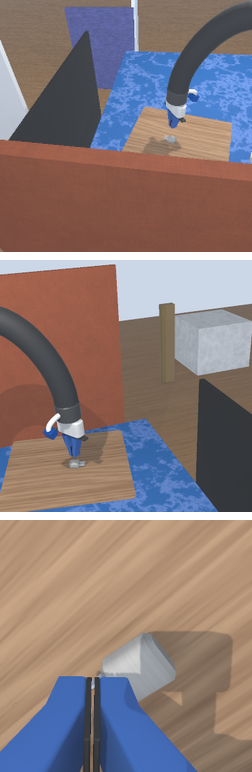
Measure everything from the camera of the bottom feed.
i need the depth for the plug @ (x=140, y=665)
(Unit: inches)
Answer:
6.0 in or so.
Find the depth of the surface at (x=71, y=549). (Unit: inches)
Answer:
5.8 in, roughly.
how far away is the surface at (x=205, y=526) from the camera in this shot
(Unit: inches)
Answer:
Its depth is about 5.8 in.
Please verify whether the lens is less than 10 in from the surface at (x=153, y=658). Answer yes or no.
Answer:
Yes.
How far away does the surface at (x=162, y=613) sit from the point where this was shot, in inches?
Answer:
Roughly 6.4 in.
